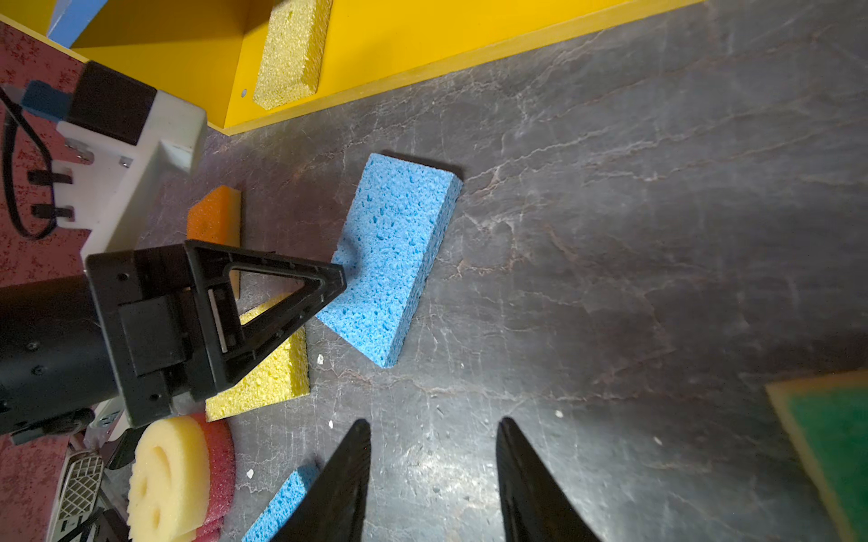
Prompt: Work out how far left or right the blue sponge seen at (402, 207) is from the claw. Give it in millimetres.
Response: 18 mm to the left

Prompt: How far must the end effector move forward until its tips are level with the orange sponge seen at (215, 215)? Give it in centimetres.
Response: about 23.8 cm

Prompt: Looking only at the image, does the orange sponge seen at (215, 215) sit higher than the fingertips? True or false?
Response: true

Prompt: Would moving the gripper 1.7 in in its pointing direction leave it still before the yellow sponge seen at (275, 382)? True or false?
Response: true

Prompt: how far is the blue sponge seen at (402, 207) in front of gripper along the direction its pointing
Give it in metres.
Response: about 0.131 m

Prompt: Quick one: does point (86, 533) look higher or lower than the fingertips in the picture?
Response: lower

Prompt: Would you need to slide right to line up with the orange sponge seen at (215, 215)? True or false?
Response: false

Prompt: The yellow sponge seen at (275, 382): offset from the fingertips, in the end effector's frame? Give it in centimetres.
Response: 11.6 cm to the left, 8.9 cm down, 10.6 cm forward

